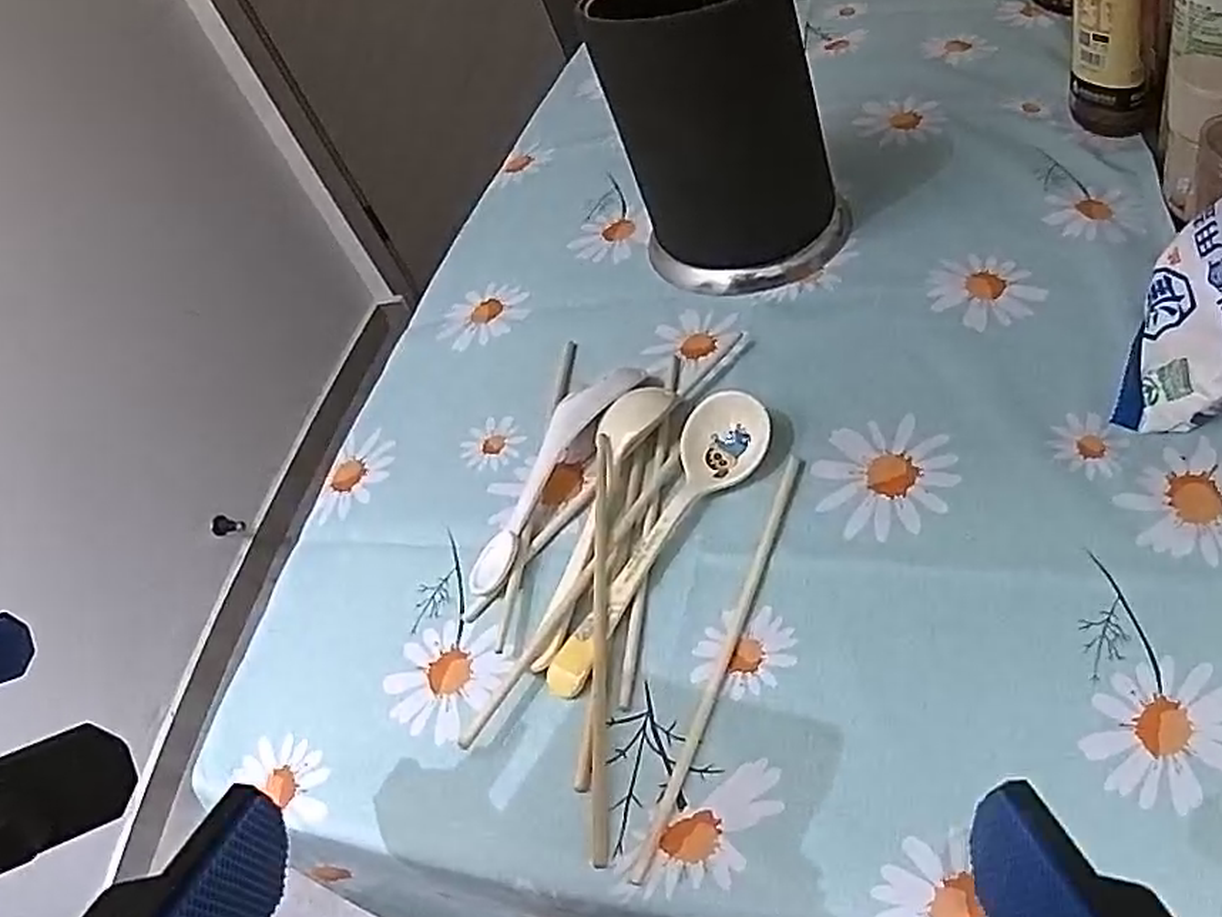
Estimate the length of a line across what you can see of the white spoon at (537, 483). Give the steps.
Real span ≈ 12.5 cm
Opposite edges: (468, 580), (621, 367)
Span in the image = √((621 − 468)² + (580 − 367)²) = 262 px
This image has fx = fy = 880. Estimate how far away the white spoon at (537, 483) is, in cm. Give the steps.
Depth = focal length × real span ÷ span in the image = 880 × 12.5 ÷ 262 = 42.0 cm
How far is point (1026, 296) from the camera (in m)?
0.396
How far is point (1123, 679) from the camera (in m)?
0.281
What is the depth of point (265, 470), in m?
1.791
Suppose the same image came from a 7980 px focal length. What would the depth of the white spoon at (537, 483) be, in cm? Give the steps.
Depth = focal length × real span ÷ span in the image = 7980 × 12.5 ÷ 262 = 380.7 cm
